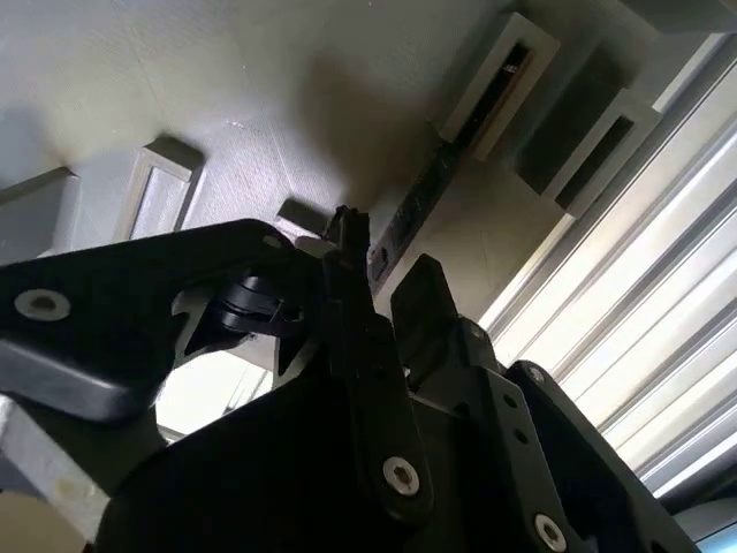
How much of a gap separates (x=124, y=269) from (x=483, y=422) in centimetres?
7.1

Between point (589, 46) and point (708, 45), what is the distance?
0.040 meters

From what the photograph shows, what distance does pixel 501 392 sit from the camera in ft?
0.297

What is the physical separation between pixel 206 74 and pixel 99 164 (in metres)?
0.051

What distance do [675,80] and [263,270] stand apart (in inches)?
5.71

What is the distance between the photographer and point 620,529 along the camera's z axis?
2.99 inches

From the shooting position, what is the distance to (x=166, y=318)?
7.7 cm

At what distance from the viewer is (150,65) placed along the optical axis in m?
0.141

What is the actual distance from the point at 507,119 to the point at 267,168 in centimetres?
7.9

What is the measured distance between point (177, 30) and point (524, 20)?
0.100 m

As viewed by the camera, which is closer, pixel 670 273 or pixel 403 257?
pixel 403 257

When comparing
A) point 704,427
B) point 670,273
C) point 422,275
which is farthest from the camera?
point 704,427

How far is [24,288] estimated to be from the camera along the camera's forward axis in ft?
0.225

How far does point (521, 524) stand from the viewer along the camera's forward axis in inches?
2.43

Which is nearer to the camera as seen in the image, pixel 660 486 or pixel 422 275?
pixel 422 275

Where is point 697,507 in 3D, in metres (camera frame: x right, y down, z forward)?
(0.169, 0.119, 0.232)

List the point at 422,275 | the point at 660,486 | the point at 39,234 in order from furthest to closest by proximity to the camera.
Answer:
the point at 660,486 > the point at 39,234 > the point at 422,275

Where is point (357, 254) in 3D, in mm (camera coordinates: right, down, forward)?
(-3, -6, 118)

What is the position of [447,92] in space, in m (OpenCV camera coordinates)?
(0.025, -0.058, 0.143)

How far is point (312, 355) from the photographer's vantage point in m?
0.096

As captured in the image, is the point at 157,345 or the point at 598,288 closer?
the point at 157,345

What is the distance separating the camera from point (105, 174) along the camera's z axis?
0.158 metres

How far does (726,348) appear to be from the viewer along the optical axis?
0.644ft
